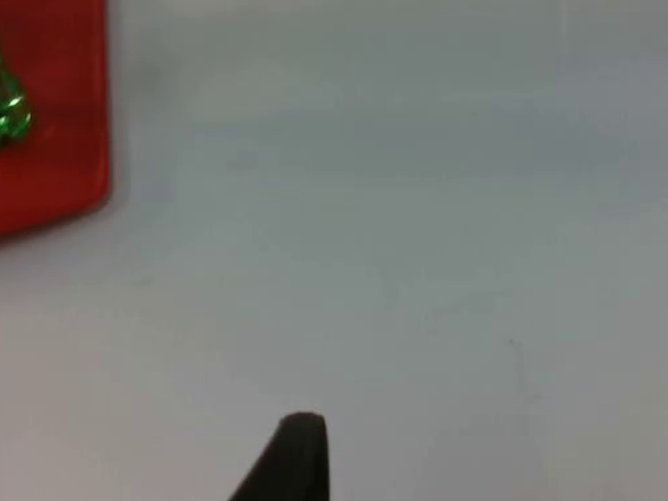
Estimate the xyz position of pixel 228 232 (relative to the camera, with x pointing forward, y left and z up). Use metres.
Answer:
(0.516, 0.067, 0.011)

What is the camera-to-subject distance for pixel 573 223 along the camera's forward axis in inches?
19.92

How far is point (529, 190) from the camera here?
1.731ft

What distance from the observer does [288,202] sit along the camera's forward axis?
1.744 feet

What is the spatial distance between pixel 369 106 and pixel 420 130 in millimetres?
46

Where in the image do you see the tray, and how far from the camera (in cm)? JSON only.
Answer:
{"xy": [47, 65], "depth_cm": 64.1}

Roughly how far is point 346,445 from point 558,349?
131mm

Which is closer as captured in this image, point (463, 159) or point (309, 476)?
point (309, 476)

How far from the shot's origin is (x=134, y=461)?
0.417m

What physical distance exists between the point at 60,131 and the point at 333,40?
219 millimetres

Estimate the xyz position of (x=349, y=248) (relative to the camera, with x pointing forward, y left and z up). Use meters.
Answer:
(0.503, -0.009, 0.001)

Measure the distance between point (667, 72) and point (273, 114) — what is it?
0.967 feet

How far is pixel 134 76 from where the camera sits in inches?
24.70

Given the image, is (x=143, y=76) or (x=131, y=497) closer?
(x=131, y=497)

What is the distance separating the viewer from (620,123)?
1.851 feet

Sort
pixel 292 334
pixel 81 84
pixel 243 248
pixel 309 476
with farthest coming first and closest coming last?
pixel 81 84
pixel 243 248
pixel 292 334
pixel 309 476

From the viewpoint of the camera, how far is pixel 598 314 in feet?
1.511

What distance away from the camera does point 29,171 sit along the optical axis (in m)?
0.563
